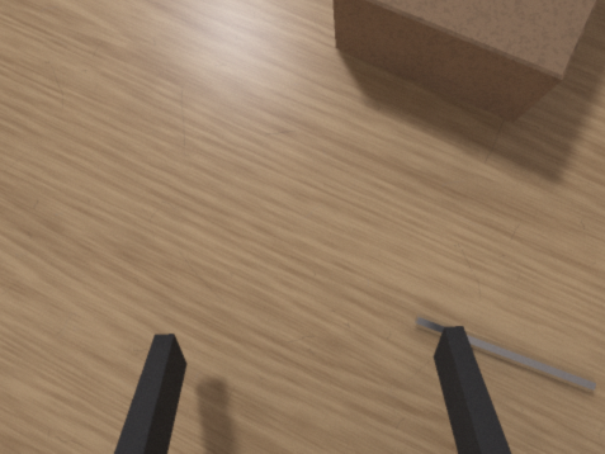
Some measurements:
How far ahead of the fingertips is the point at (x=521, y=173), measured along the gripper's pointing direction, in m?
0.046 meters.

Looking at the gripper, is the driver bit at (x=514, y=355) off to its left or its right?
Right.

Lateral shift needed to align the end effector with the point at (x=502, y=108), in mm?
Right: 65 millimeters.

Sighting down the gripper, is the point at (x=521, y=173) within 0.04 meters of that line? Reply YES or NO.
NO.

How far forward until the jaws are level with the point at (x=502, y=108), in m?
0.057 meters.

